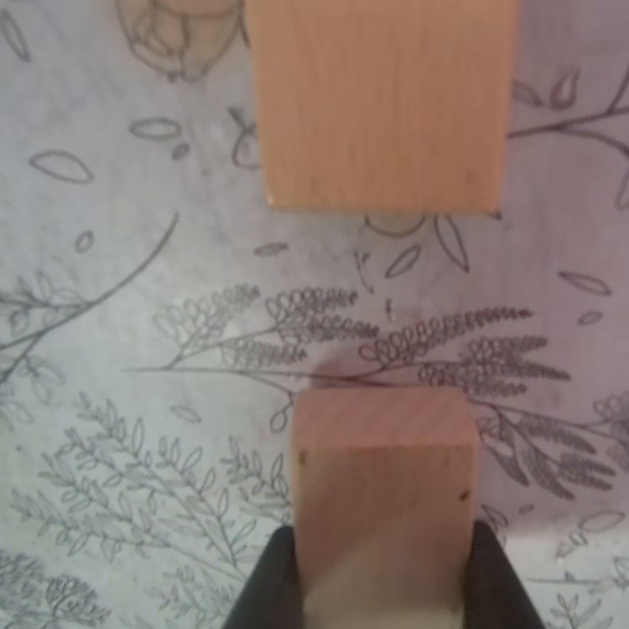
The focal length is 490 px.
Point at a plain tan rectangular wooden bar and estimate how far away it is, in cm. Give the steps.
Location: (384, 475)
Opposite edges: (296, 555), (468, 555)
Span in pixels = 468 - 296 = 172 px
Physical span ~ 2.9 cm
Distance from the camera = focal length * physical span / span in pixels = 490 * 2.9 / 172 = 8.3 cm
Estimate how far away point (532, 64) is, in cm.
6.7
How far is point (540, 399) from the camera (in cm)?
8.9
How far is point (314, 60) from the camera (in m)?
0.055
